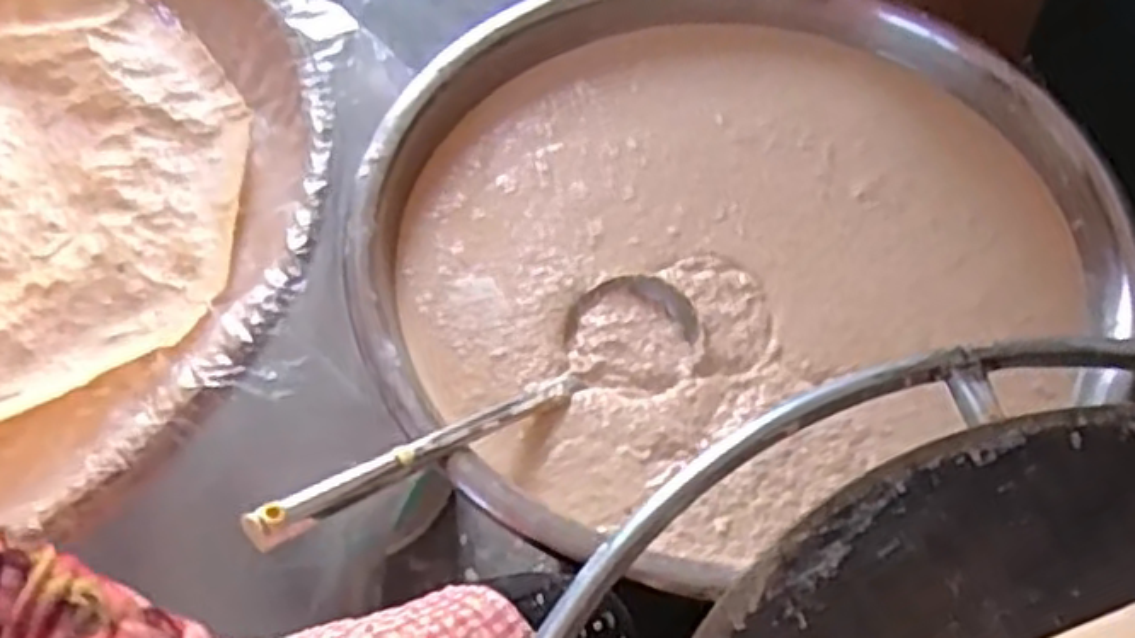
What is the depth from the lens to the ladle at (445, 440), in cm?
75.7
